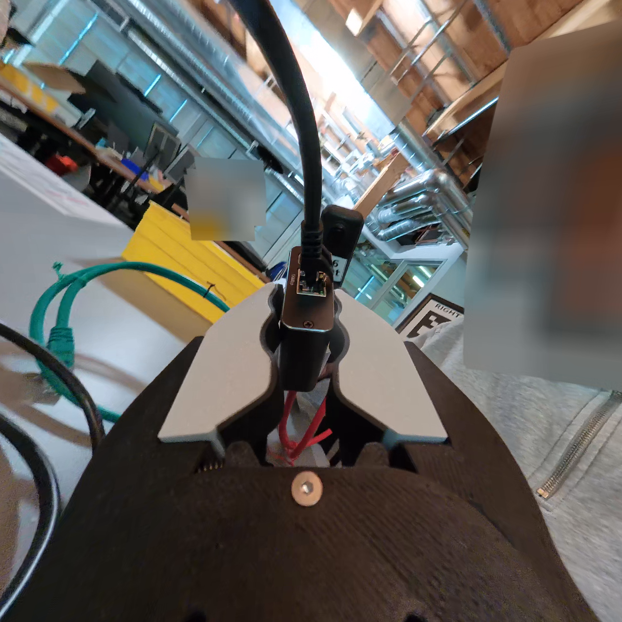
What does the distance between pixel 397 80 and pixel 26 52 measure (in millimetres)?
6012

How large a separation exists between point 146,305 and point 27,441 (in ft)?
0.808

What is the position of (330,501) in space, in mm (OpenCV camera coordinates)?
(4, 35, 48)

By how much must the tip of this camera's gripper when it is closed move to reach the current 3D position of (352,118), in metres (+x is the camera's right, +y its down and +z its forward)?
(0.437, -2.027, 2.610)

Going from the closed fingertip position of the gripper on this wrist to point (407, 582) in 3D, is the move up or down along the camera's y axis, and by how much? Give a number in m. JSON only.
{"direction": "down", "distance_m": 0.050}

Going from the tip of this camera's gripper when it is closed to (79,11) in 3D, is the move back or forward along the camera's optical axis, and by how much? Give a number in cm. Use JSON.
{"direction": "forward", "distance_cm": 469.3}

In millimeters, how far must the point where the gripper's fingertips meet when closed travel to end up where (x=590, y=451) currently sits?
273

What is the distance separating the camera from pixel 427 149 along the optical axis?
8.475ft

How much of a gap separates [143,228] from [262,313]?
419 millimetres

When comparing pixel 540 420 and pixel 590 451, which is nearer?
pixel 590 451

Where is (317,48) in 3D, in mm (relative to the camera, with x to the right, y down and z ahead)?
(54, -2255, 2239)

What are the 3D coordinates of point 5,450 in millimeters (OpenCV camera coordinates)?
(-136, 62, 116)

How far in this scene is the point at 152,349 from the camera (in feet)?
0.863

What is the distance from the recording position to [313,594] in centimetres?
3.8

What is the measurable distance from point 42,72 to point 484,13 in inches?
111.53

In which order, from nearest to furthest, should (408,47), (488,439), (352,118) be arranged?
1. (488,439)
2. (408,47)
3. (352,118)

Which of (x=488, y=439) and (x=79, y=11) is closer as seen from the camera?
(x=488, y=439)

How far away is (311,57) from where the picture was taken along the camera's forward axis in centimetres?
235.2

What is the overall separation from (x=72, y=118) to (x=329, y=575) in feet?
20.655

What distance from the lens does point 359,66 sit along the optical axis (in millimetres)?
2238

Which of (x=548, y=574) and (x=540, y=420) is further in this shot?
(x=540, y=420)

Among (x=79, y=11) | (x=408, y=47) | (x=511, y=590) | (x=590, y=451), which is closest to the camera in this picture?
(x=511, y=590)

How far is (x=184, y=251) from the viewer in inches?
16.68

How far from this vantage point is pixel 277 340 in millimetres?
110

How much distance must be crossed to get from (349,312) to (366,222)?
176.37 inches

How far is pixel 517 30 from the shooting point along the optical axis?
78.15 inches

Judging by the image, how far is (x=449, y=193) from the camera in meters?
2.444
